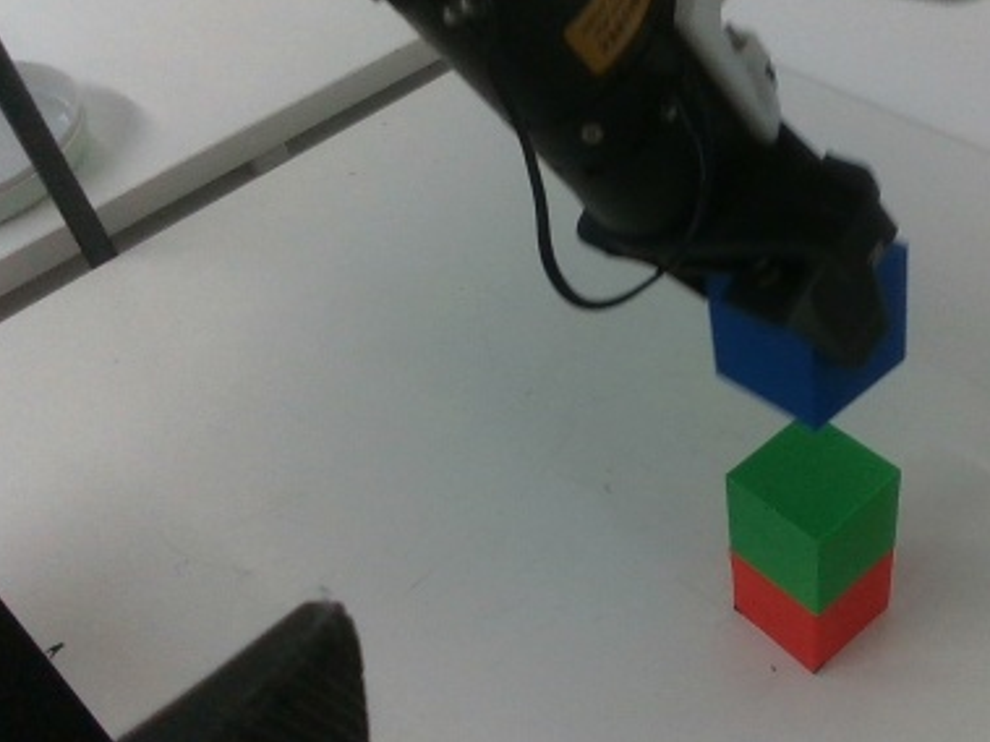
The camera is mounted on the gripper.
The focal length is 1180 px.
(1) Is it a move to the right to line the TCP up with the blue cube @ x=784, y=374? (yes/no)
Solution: Yes
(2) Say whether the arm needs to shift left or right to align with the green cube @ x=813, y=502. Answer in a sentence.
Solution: Relative to the end effector, the green cube @ x=813, y=502 falls on the right.
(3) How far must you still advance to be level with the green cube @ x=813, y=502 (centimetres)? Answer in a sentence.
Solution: Measured along the approach axis, the fingertips are short of the green cube @ x=813, y=502 by 31cm.
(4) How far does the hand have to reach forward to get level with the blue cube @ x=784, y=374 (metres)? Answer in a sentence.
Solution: Depth-wise, along the approach, the blue cube @ x=784, y=374 lies in front of the fingers by 0.27m.
